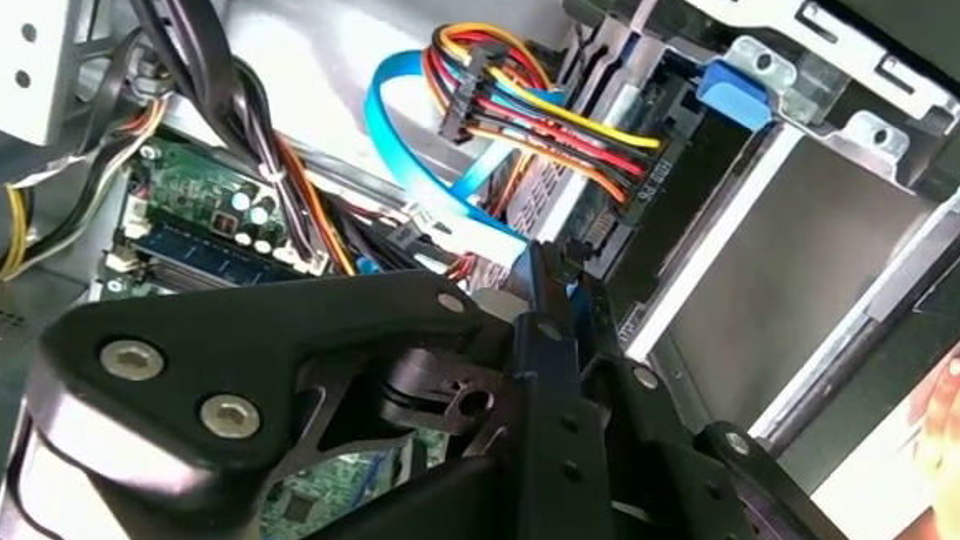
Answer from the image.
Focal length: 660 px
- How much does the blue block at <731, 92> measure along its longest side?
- ~1.8 cm
